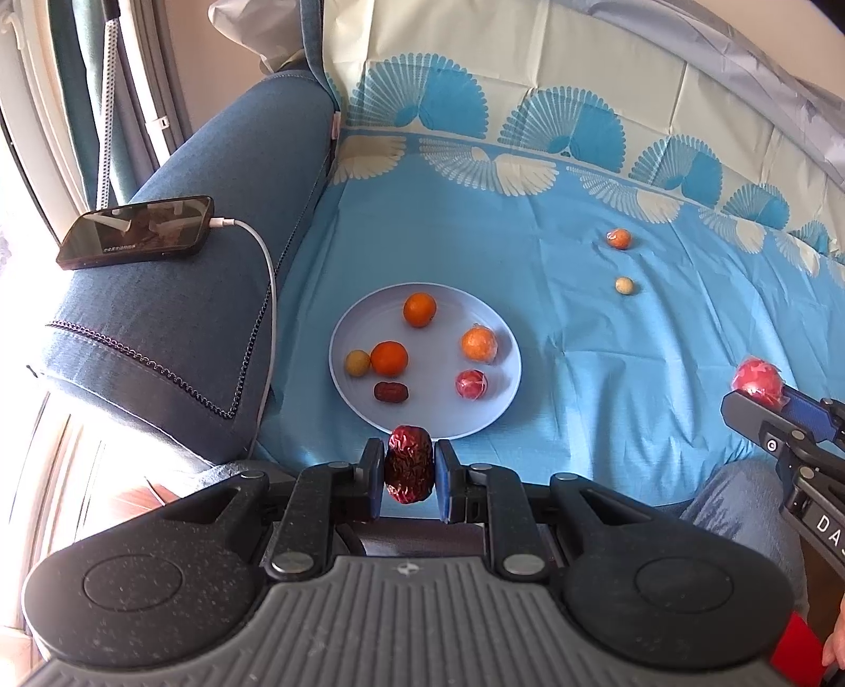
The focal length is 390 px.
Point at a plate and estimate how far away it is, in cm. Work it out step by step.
Pixel: (502, 402)
Edges: (329, 348), (521, 373)
Size in the image = sqrt((521 - 329)**2 + (373 - 348)**2) = 194 px
Actual size ~ 20.2 cm
Depth = focal length * actual size / size in the image = 390 * 20.2 / 194 = 40.6 cm
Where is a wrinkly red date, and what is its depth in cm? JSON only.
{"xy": [410, 471], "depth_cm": 13.9}
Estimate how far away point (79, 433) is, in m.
0.767
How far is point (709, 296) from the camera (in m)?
0.532
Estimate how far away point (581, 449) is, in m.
0.373
